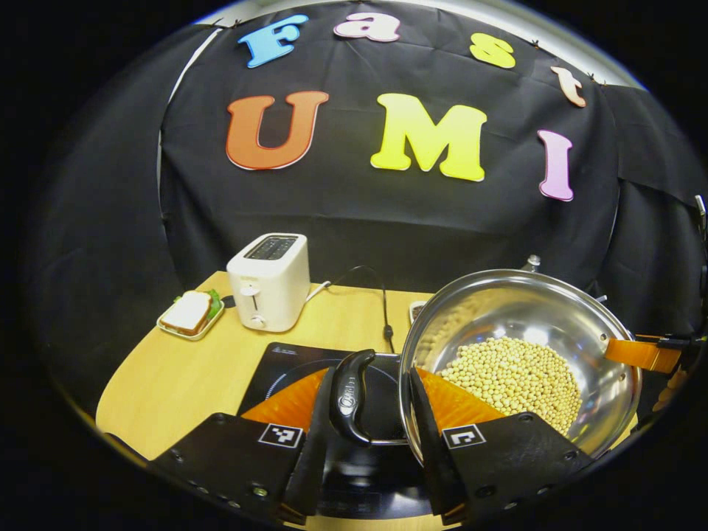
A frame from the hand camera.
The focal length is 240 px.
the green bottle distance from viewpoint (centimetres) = not in view
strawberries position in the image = no strawberries visible
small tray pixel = (198,335)
